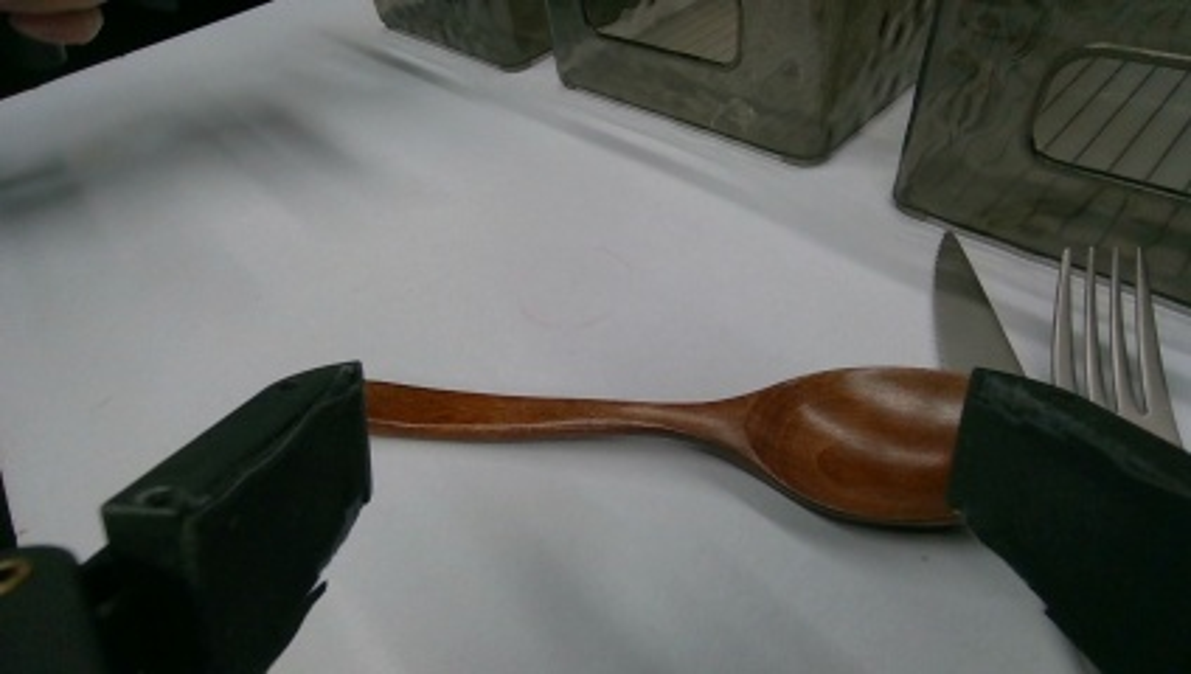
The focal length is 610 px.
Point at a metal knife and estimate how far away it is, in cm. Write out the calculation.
Location: (970, 318)
Edges: (933, 325), (987, 300)
Apparent span = sqrt((987 - 933)^2 + (325 - 300)^2) = 60 px
True span: about 1.7 cm
Depth = focal length * true span / apparent span = 610 * 1.7 / 60 = 17.3 cm
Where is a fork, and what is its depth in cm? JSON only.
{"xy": [1144, 394], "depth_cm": 14.5}
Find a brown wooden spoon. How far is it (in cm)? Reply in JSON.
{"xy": [675, 422], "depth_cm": 15.2}
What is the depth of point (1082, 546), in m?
0.07
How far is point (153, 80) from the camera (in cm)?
41.7
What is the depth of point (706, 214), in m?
0.22
